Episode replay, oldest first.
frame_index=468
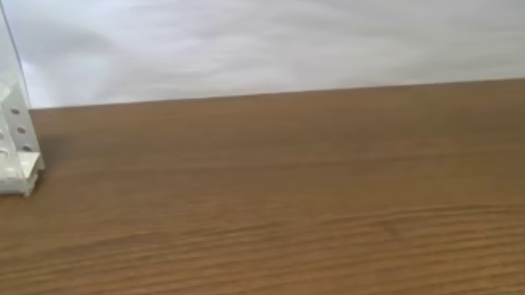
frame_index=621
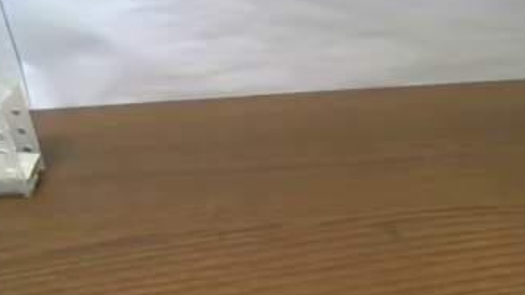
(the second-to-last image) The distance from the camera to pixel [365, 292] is 0.336 m.
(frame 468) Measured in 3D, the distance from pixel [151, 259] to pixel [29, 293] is 0.084 m.
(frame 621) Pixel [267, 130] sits 0.555 m from the camera.
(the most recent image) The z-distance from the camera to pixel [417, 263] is 0.360 m.
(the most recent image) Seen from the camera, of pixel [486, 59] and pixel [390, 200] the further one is pixel [486, 59].
